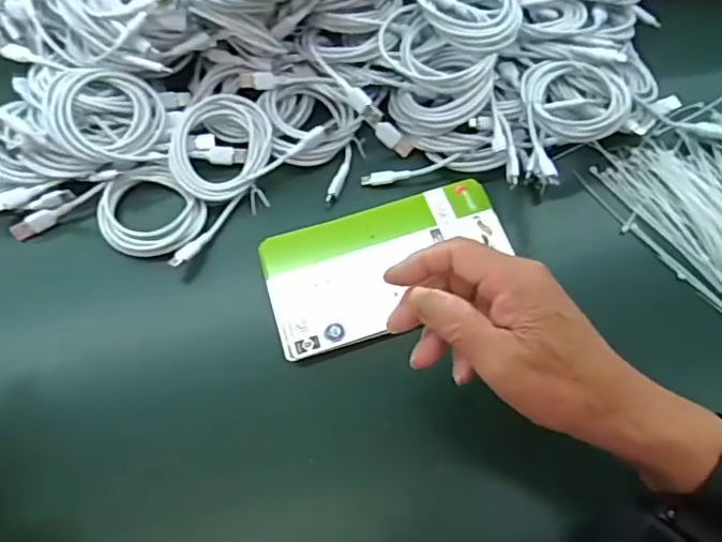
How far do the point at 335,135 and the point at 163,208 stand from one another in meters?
0.16

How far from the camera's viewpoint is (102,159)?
1.585ft

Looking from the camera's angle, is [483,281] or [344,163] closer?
[483,281]

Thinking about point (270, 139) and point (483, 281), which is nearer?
point (483, 281)

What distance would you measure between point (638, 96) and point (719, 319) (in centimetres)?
18.6

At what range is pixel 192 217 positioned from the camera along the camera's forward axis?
477mm

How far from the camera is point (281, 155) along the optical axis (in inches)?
19.19

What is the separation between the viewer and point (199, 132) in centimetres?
50.9

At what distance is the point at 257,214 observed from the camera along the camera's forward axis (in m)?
0.48

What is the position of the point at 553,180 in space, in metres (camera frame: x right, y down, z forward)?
(0.137, -0.065, 0.431)

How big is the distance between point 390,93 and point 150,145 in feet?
0.67

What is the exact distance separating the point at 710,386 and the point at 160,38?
500 mm

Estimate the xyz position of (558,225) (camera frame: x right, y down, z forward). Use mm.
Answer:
(165, -38, 504)

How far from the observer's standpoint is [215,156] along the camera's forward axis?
496 mm

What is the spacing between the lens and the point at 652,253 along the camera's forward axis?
1.489ft

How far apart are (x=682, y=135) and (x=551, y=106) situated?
111 mm

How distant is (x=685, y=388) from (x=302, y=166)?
1.145 ft

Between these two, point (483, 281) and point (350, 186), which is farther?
point (350, 186)

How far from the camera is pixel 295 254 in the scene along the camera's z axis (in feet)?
1.53

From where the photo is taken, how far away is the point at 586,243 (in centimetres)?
49.1

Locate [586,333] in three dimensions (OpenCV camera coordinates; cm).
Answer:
(11.7, 3.2, 31.3)
